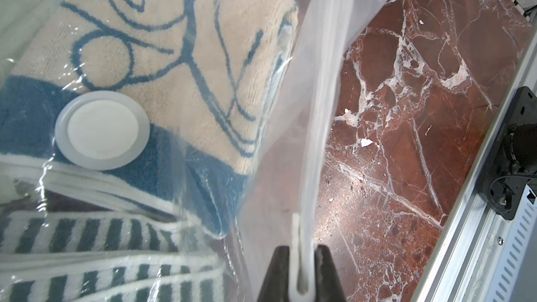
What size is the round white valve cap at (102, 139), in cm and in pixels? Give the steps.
Real span ≈ 5.3 cm
Endpoints: (102, 90), (102, 170)
Apparent span = 170 - 90 = 80 px
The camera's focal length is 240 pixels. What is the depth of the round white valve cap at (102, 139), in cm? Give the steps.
Depth = focal length · real span / apparent span = 240 · 5.3 / 80 = 15.9 cm
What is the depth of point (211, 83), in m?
0.187
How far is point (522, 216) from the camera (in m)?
0.355
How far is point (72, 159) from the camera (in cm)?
16.3
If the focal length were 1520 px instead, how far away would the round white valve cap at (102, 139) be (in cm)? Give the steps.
Depth = focal length · real span / apparent span = 1520 · 5.3 / 80 = 100.7 cm
